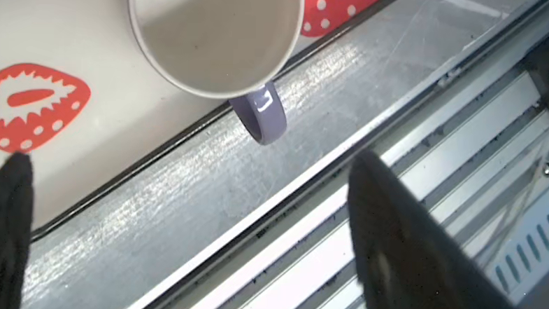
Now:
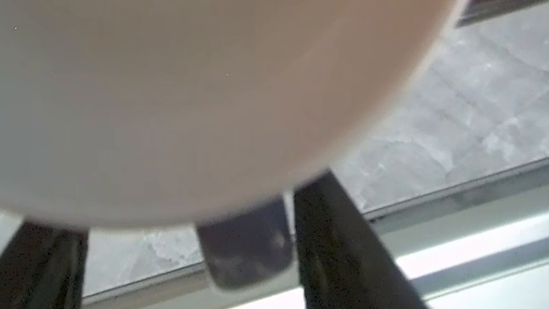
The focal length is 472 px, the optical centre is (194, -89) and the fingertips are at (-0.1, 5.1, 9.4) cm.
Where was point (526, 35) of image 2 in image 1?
[368, 42]
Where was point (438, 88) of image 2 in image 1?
[337, 79]
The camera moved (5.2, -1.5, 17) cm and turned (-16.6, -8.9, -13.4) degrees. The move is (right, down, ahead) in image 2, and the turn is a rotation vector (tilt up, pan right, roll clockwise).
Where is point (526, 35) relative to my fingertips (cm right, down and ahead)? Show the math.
In image 1: (368, 42)
Lens distortion: small
With the camera's turn undone = (368, 42) rotated by (16.6, 8.9, 13.4) degrees = (425, -48)
Shift in x = 425 - 526 = -101 px
Pixels from centre = 425 - 194 = 231 px
Depth = (focal length * move right - pixels from centre * move ahead) / shift = (472 * 5.2 - 231 * 17) / (-101) = (2454.4 - 3927) / (-101) = -1472.6 / (-101) = 14.6 cm
Right of the camera ≈ 10.3 cm
Down from the camera ≈ 3.6 cm
From the fingertips = (right, down, depth) - fingertips = (10.3, 3.6, 14.6) - (-0.1, 5.1, 9.4) = (10.4, -1.5, 5.2) cm
Between the fingers? no
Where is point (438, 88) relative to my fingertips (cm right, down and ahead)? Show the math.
In image 1: (337, 79)
Lens distortion: small
With the camera's turn undone = (337, 79) rotated by (16.6, 8.9, 13.4) degrees = (381, -23)
Shift in y = -23 - 88 = -111 px
Pixels from centre = -23 - (-89) = 66 px
Depth = (focal length * move down - pixels from centre * move ahead) / shift = (472 * (-1.5) - 66 * 17) / (-111) = (-708 - 1122) / (-111) = -1830 / (-111) = 16.5 cm
Right of the camera ≈ 8.6 cm
Down from the camera ≈ 5.8 cm
From the fingertips = (right, down, depth) - fingertips = (8.6, 5.8, 16.5) - (-0.1, 5.1, 9.4) = (8.7, 0.7, 7.1) cm
Between the fingers? no
